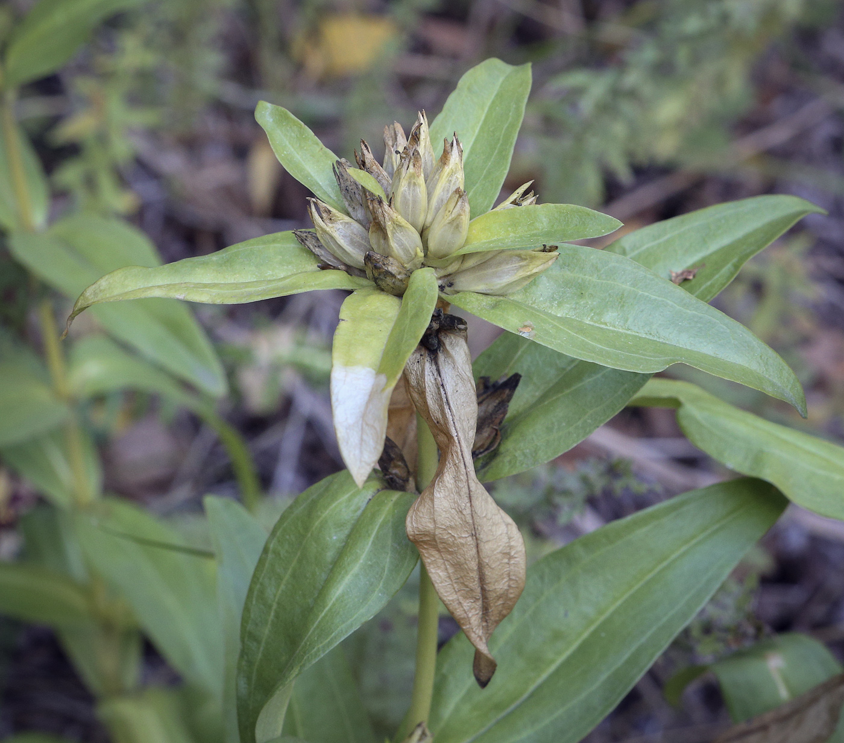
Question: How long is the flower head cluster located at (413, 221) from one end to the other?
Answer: 0.047 m

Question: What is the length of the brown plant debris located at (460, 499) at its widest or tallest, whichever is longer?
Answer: 0.070 m

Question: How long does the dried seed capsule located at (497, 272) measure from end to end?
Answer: 0.023 m

